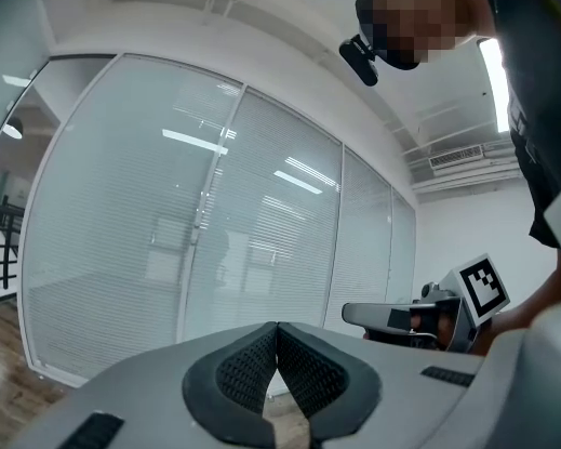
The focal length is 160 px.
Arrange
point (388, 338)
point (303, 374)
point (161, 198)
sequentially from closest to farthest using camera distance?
1. point (303, 374)
2. point (388, 338)
3. point (161, 198)

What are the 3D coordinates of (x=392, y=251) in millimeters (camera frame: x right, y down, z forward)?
(1578, 347, 2016)

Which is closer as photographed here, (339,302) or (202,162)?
(202,162)

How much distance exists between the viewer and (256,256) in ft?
3.422

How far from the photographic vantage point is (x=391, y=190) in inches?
86.86

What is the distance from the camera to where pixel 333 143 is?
5.291 feet

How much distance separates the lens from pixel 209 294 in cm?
86.2

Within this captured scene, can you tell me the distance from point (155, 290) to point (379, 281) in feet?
7.321

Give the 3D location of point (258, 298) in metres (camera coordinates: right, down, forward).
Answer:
(-0.144, 0.489, 1.012)

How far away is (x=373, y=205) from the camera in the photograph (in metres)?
1.849

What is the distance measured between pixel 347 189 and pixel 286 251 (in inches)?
37.64

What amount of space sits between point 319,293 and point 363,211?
104.0 centimetres

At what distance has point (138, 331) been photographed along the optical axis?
0.623 metres

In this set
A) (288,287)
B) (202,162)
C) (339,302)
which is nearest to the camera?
(202,162)

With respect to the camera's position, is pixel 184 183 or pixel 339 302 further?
pixel 339 302

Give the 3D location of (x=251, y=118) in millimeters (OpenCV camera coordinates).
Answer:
(-220, -830, 1165)

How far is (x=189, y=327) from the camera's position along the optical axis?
2.534ft

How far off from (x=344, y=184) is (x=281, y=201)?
2.582 ft

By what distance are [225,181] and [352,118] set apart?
1974 millimetres

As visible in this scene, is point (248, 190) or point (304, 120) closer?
point (248, 190)

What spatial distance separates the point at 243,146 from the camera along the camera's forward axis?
1101 millimetres

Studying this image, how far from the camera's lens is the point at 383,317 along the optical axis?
138 millimetres

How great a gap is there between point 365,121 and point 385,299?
2.538 m
